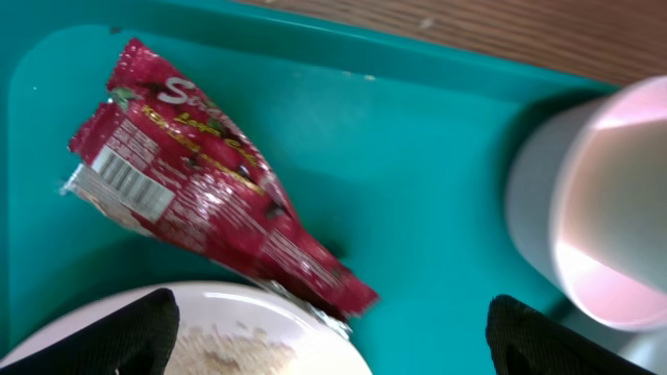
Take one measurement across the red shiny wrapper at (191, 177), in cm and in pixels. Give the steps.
Actual size ≈ 13.8 cm
Opposite edges: (97, 109), (368, 305)
Size in the image = √((368 - 97)² + (305 - 109)²) = 334 px
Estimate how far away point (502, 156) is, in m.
0.187
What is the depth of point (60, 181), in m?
0.142
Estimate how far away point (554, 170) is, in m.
0.148
